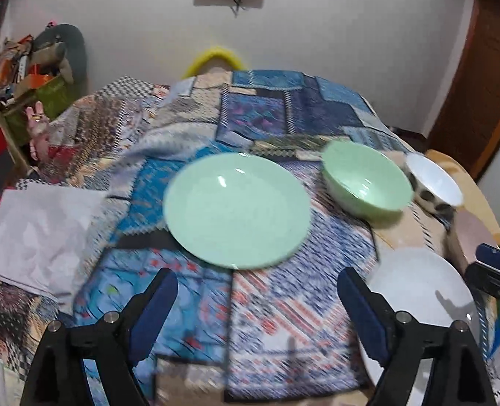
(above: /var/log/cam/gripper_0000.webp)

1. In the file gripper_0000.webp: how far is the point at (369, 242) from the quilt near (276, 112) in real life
500 millimetres.
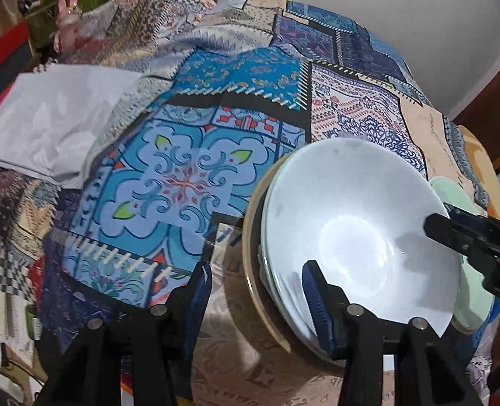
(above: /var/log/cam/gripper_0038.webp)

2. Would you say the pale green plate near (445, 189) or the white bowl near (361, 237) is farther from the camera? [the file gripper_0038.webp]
The pale green plate.
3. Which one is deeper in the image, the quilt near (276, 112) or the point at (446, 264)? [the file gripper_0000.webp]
The quilt near (276, 112).
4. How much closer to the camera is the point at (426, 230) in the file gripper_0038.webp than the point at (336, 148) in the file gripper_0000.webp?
191 millimetres.
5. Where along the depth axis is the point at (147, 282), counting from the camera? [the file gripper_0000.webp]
212 millimetres.
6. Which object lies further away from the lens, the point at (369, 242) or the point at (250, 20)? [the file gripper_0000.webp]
The point at (250, 20).
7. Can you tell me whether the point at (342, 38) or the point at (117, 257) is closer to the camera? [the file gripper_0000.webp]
The point at (117, 257).
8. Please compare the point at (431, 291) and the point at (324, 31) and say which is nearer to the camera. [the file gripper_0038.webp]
The point at (431, 291).
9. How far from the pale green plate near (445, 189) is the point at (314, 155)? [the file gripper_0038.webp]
220 millimetres.
